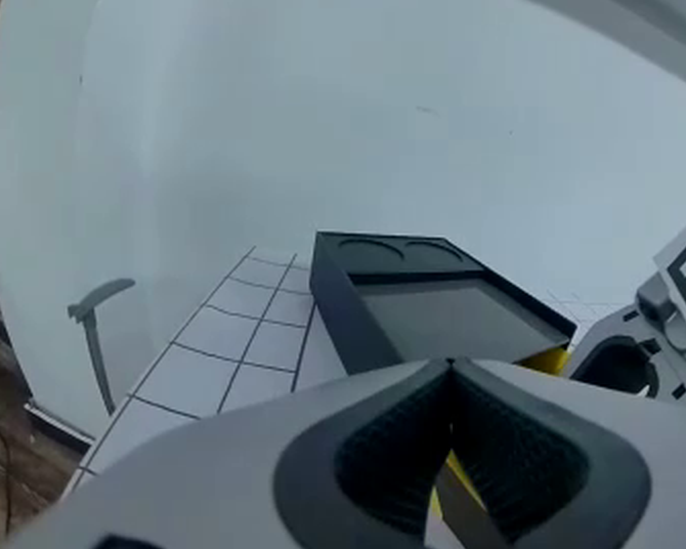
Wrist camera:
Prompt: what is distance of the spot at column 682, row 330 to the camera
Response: 116 mm

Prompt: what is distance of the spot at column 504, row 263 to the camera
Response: 625 mm

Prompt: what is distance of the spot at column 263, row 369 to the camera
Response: 304 mm

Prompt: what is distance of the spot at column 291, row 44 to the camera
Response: 511 mm

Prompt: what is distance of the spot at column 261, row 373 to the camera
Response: 299 mm

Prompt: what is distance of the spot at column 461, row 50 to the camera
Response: 457 mm

